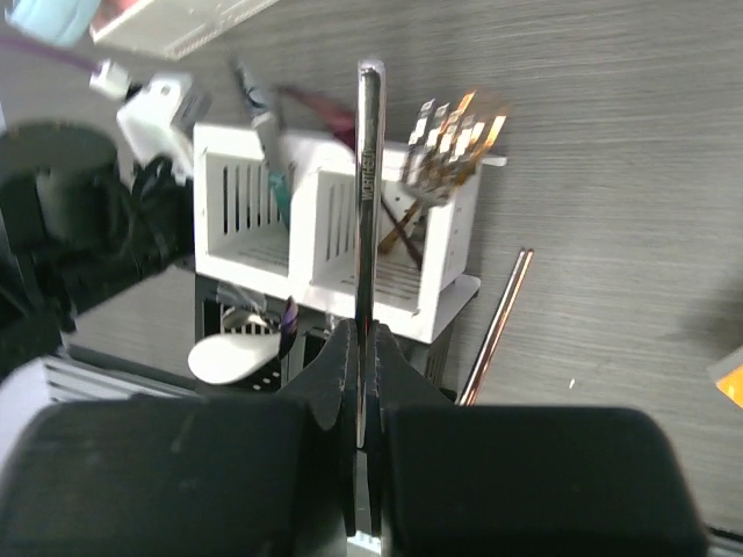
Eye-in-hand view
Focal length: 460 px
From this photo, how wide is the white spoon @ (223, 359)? 1.4 in.
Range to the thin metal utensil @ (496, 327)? 15.0 in.
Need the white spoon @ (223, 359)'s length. 2.5 in.
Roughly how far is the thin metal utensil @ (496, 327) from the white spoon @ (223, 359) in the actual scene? 8.8 in.
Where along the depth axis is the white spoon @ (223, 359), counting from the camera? 14.0 in.
